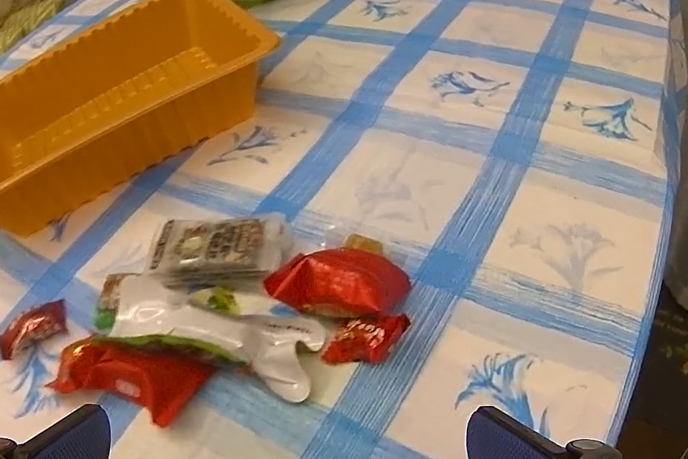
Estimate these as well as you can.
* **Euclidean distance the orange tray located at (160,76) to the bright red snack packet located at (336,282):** 34.6 cm
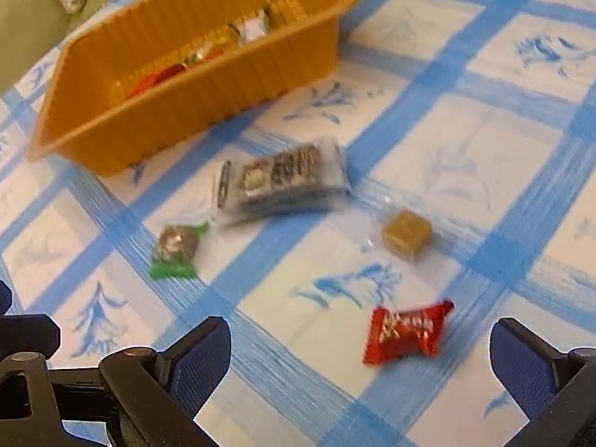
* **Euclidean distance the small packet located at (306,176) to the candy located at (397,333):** 11.4 cm
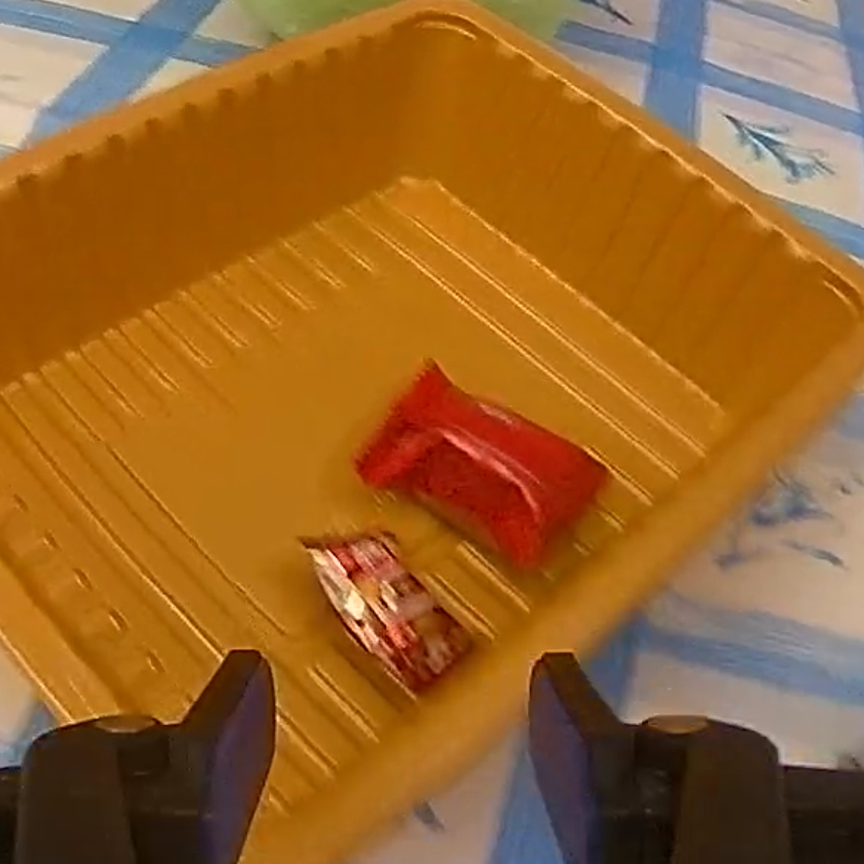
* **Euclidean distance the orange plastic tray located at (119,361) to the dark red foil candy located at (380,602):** 12.3 cm
